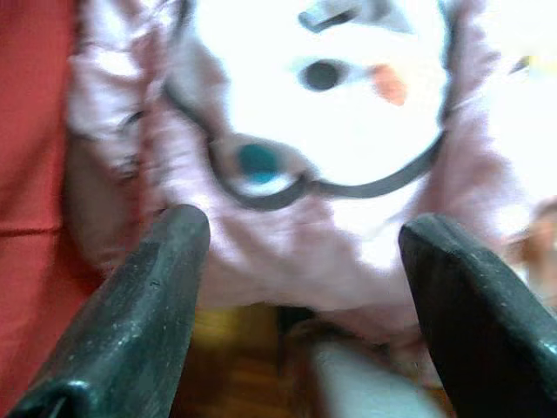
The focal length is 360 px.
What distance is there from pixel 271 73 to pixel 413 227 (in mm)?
130

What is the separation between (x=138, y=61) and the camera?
0.706ft

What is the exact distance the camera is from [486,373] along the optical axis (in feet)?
0.20

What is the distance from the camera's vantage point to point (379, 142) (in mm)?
194

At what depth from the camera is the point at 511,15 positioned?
0.19 m

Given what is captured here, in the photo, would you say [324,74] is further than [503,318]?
Yes

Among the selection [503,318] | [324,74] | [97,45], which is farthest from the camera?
[97,45]

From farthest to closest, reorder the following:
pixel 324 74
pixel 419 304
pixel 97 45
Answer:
pixel 97 45, pixel 324 74, pixel 419 304

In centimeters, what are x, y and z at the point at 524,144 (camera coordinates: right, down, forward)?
(12.5, -3.3, 17.7)

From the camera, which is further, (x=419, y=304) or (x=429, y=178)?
(x=429, y=178)

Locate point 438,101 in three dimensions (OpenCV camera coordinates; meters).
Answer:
(0.088, -0.060, 0.194)

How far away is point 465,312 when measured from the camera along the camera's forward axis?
0.07 m

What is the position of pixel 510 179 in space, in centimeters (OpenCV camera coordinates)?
(11.8, -1.5, 17.7)

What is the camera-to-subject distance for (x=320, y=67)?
0.19m

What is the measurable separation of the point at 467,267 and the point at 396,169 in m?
0.14

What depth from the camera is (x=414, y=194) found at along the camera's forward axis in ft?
0.65

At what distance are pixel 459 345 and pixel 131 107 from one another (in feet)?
0.72

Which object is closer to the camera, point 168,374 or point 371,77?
point 168,374

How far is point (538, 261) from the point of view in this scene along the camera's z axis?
184mm

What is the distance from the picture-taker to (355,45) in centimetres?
18.6

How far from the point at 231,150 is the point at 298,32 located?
7.2 centimetres

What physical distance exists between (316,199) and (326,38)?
0.282 ft

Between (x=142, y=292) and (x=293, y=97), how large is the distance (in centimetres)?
15.3
